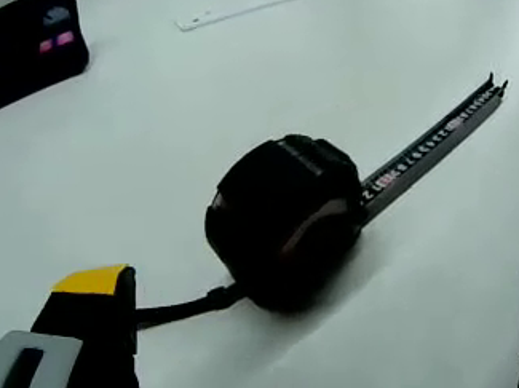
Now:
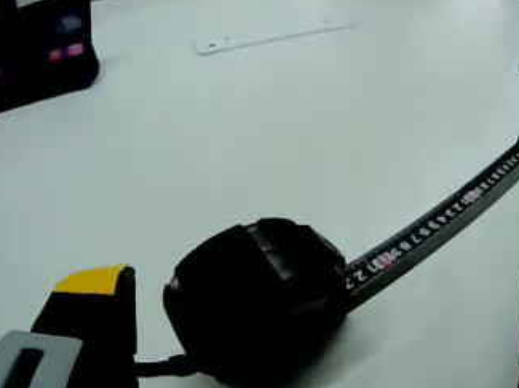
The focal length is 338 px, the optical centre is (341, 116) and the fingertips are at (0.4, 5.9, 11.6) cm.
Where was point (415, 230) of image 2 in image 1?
[409, 154]
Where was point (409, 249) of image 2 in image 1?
[406, 170]
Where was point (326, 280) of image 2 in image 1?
[348, 181]
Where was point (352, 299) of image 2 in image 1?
[365, 212]
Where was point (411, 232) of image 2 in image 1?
[405, 155]
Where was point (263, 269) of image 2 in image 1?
[298, 170]
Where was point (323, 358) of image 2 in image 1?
[345, 270]
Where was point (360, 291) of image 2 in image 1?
[370, 206]
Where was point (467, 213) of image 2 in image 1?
[451, 138]
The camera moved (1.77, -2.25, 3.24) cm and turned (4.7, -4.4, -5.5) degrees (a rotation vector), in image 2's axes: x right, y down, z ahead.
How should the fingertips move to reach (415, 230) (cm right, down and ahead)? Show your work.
Same point in image 1: (409, 154)
Lens distortion: too large to triangulate
Estimated depth ≈ 22.7 cm
Right of the camera ≈ 5.3 cm
Down from the camera ≈ 8.1 cm
Offset = (right, down, depth) − fingertips = (5.3, 8.1, 22.7) − (0.4, 5.9, 11.6) = (4.9, 2.2, 11.1) cm
Would the fingertips close on that exact spot? no
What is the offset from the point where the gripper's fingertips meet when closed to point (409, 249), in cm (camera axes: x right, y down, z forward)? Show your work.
Same point in image 1: (406, 170)
Lens distortion: too large to triangulate
Estimated depth ≈ 21.1 cm
Right of the camera ≈ 4.6 cm
Down from the camera ≈ 8.9 cm
Offset = (right, down, depth) − fingertips = (4.6, 8.9, 21.1) − (0.4, 5.9, 11.6) = (4.2, 3.0, 9.5) cm
Would the fingertips close on that exact spot? no
